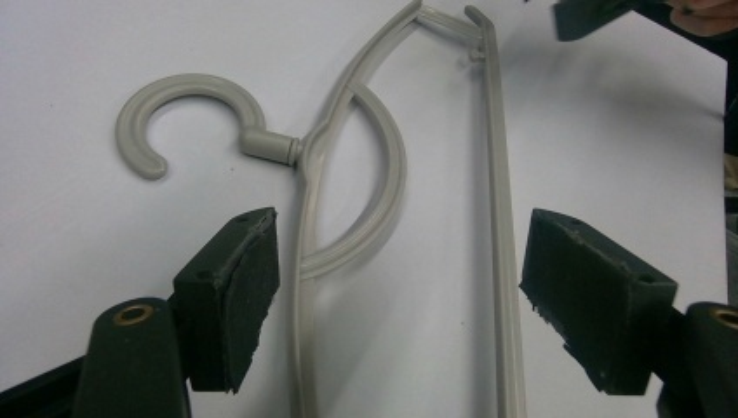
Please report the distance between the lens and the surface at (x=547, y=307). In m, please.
0.090
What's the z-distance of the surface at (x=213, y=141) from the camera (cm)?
18.6
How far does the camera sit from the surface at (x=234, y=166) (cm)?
18.2
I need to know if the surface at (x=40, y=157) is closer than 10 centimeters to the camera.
No
